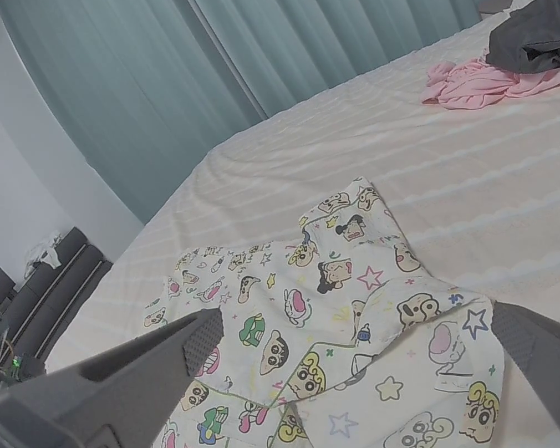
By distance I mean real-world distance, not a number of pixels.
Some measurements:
Please compute the straight-line distance between the spot at pixel (225, 179) and the spot at pixel (492, 256).
approximately 879mm
distance the spot at pixel (484, 181) and the spot at pixel (416, 144)
approximately 184mm
Next, the distance between the spot at pixel (147, 208) and the spot at pixel (185, 153).
approximately 808mm
Of the spot at pixel (225, 179) and the spot at pixel (416, 144), which sits deeper in the scene?
the spot at pixel (225, 179)
I'd like the distance from the camera to the spot at pixel (147, 208).
approximately 2500mm
Between the spot at pixel (185, 153) and the spot at pixel (461, 57), what's closest to the camera?
the spot at pixel (461, 57)
whats closer to the camera the spot at pixel (492, 256) or the spot at pixel (484, 181)
the spot at pixel (492, 256)
